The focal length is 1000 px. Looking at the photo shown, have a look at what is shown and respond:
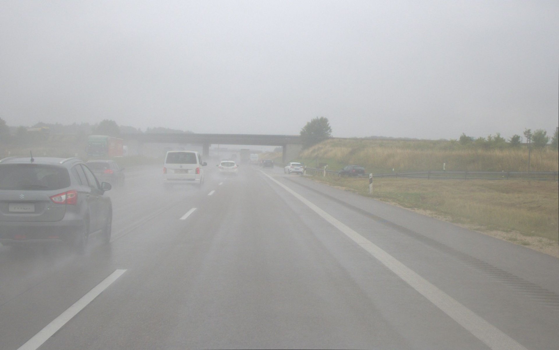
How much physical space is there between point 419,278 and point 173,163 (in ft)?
116

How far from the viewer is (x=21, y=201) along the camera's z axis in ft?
43.9

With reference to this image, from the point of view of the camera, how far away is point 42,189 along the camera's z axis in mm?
13456

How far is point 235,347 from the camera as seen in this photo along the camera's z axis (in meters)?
7.93

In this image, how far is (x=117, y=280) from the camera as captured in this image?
1230 centimetres

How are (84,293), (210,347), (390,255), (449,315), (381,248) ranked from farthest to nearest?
(381,248) > (390,255) > (84,293) > (449,315) > (210,347)

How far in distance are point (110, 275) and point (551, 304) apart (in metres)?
5.76

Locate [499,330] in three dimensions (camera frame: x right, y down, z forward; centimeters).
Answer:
(200, 142, 901)

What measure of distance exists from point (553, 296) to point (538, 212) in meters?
21.0

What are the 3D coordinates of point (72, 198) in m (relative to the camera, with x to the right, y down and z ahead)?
(-2.78, 0.37, 13.56)

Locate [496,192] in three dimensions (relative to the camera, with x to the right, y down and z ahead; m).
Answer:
(9.68, 0.93, 44.04)

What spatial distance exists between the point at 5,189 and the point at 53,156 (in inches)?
30.4

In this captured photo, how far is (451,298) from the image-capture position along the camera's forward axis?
11035 millimetres

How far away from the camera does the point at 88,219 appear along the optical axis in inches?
531

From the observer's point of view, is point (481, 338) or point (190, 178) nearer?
point (481, 338)

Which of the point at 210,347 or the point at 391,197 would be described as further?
the point at 391,197

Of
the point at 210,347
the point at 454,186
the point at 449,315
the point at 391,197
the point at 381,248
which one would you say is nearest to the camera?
the point at 210,347

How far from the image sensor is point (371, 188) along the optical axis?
151ft

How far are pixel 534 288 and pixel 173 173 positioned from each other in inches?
1436

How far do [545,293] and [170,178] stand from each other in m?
37.0

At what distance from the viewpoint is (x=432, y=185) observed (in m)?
55.2

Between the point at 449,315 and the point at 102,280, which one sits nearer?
the point at 449,315

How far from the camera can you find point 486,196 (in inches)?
1686
